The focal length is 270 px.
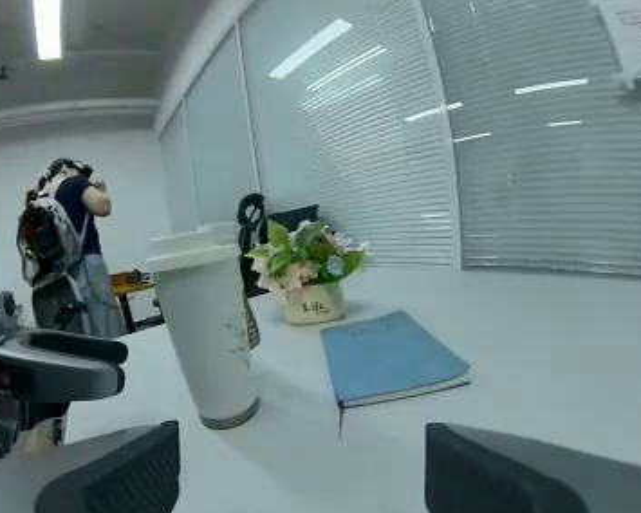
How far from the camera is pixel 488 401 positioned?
0.768ft

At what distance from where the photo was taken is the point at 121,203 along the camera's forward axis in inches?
116.84

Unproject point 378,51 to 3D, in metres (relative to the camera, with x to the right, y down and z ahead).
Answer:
(0.235, -0.804, 0.958)

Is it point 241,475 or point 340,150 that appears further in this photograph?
point 340,150

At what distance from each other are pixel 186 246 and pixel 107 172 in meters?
3.855

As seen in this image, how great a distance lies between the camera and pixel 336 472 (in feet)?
0.579

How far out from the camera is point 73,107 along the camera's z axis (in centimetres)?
231.9

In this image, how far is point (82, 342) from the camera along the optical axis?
204mm

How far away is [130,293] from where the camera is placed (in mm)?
1661

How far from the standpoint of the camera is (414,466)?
0.567 feet

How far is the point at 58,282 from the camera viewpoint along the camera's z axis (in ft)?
3.192

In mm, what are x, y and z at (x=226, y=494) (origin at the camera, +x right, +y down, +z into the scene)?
(-70, 183, 156)

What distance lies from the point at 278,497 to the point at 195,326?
0.157m

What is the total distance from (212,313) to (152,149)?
4010mm

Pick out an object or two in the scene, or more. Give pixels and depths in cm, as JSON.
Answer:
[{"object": "cup", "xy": [204, 329], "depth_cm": 22.0}]

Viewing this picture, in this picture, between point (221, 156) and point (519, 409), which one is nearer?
point (519, 409)

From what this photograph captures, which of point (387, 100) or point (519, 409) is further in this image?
point (387, 100)

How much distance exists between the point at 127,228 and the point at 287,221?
2.826 metres
